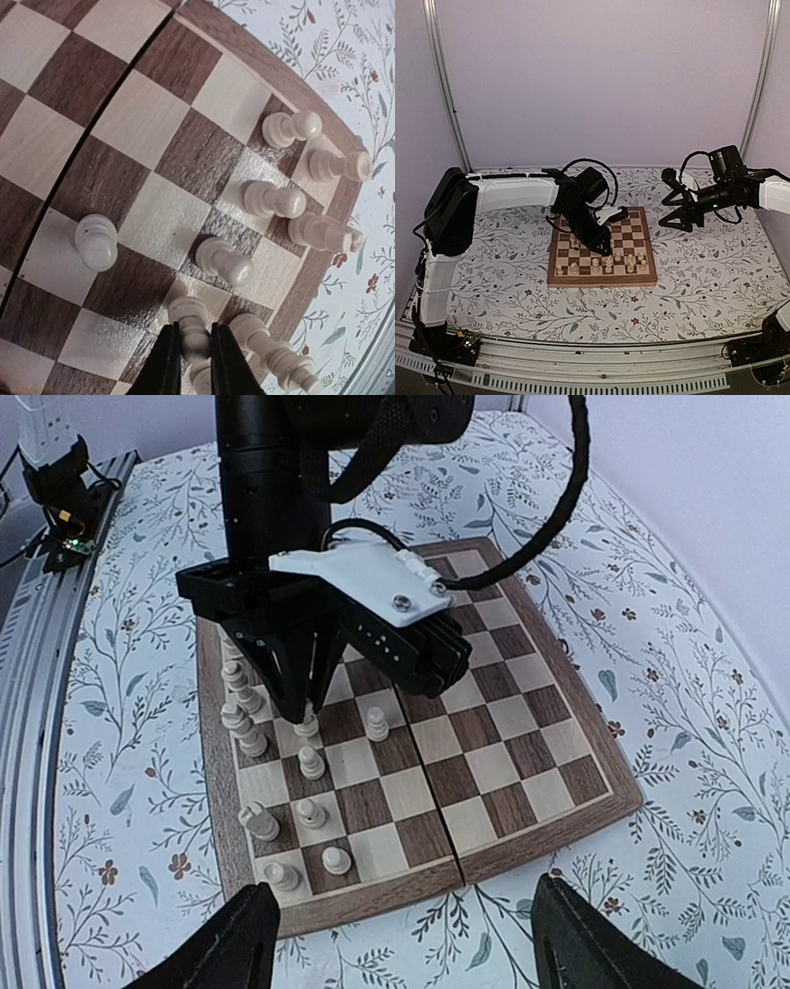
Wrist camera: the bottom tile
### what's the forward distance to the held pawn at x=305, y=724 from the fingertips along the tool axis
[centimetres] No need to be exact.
17

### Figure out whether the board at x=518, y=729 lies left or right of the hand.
right

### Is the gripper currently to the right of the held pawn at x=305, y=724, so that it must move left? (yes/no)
Yes.

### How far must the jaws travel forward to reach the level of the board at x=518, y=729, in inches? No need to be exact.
7

